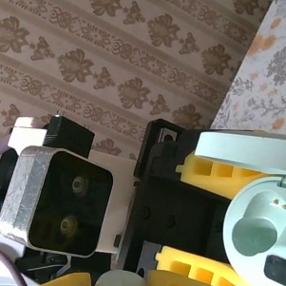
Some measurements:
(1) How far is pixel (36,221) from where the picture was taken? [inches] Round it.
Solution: Around 6 inches.
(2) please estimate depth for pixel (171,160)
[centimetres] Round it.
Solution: Around 18 centimetres.
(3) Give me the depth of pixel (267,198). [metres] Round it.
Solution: Around 0.14 metres.
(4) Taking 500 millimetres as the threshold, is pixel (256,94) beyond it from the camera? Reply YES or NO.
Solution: YES.
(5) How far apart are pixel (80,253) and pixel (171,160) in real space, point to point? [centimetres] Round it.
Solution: Around 6 centimetres.
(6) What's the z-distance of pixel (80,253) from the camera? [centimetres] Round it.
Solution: Around 16 centimetres.
